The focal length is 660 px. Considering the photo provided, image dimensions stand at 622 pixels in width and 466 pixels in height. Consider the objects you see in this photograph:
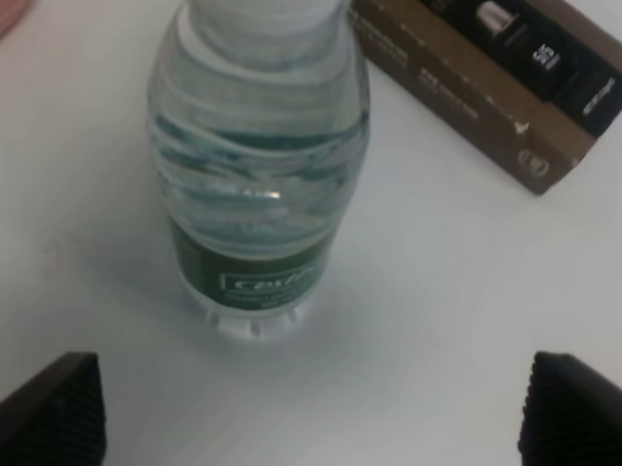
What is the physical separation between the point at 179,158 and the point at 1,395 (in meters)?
0.141

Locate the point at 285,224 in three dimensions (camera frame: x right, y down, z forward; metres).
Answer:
(-0.007, -0.002, 0.175)

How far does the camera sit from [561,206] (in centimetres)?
30.5

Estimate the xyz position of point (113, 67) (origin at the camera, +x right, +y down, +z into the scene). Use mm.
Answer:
(-90, -76, 303)

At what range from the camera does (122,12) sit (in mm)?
315

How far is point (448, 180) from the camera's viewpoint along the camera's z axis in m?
0.303

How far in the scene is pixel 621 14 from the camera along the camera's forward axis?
1.165 ft

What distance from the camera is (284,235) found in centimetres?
18.0

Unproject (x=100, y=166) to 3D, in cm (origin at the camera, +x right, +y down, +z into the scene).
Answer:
(-9.0, -2.9, 28.3)

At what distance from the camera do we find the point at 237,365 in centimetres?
25.8

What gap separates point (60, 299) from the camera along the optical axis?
0.849ft

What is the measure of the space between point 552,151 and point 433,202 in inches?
2.07

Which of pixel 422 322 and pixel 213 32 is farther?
pixel 422 322

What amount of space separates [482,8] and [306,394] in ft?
0.593

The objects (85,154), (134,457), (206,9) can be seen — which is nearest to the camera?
(206,9)

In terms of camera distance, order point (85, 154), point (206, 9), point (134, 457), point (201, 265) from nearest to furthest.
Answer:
point (206, 9)
point (201, 265)
point (134, 457)
point (85, 154)

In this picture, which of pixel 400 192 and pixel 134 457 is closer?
pixel 134 457

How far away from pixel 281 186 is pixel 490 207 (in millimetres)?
165

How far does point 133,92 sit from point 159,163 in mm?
144

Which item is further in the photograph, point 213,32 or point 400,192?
point 400,192

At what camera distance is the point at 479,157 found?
309 mm

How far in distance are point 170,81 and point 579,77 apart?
19.9cm

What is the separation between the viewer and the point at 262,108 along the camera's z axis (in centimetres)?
14.3
